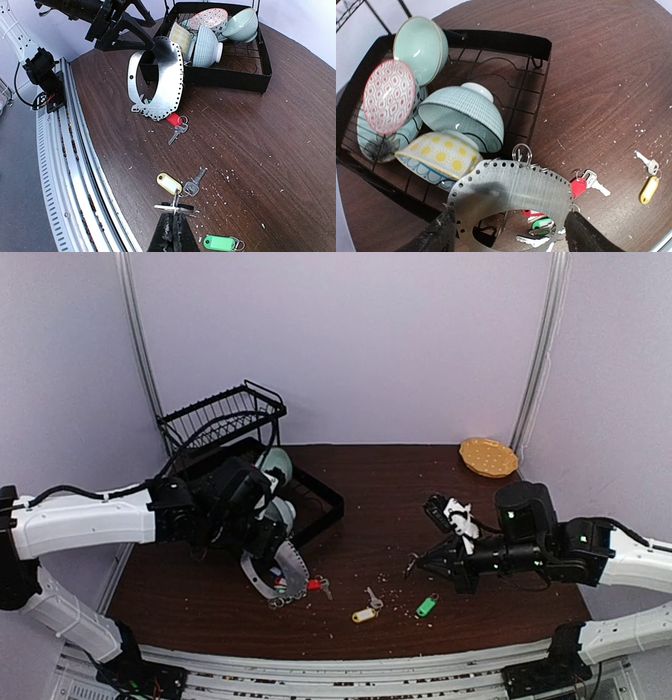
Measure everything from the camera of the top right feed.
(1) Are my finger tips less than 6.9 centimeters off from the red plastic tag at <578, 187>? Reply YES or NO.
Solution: NO
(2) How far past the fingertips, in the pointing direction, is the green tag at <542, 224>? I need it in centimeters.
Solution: About 8.3 centimeters.
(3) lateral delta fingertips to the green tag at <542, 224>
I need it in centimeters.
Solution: Approximately 4.4 centimeters right.
